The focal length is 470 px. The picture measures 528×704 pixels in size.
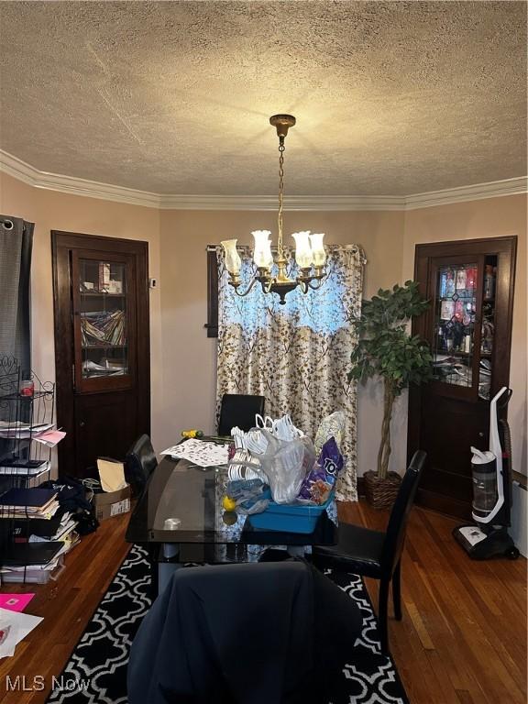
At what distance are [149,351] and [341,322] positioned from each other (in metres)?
1.67

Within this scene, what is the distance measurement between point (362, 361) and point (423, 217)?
129 centimetres

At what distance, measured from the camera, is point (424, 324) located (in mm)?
3867

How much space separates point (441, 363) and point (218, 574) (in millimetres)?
2974

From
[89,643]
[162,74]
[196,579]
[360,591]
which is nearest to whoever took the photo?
[196,579]

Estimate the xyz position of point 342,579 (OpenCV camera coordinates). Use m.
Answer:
(0.47, 1.37, 2.83)

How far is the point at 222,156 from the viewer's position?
9.44ft

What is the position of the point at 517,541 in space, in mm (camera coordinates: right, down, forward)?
(1723, 1287, 3189)

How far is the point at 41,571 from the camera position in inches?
108

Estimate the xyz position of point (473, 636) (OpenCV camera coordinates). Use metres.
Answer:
(1.05, 1.43, 2.36)

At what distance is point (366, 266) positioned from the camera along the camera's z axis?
13.0ft

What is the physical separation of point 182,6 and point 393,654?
275cm

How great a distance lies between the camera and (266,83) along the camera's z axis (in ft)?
6.25

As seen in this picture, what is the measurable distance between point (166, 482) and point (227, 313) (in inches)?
72.2

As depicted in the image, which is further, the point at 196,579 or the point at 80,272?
the point at 80,272

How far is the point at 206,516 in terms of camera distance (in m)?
2.09

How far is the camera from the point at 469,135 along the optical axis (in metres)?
2.47

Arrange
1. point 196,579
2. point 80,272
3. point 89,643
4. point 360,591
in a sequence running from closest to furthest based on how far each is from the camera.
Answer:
point 196,579 → point 89,643 → point 360,591 → point 80,272

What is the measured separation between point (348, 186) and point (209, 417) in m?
2.24

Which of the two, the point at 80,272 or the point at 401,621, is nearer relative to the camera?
the point at 401,621

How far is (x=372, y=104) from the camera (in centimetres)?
212

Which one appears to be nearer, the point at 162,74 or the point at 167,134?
the point at 162,74

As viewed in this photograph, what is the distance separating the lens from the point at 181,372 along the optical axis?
13.7ft
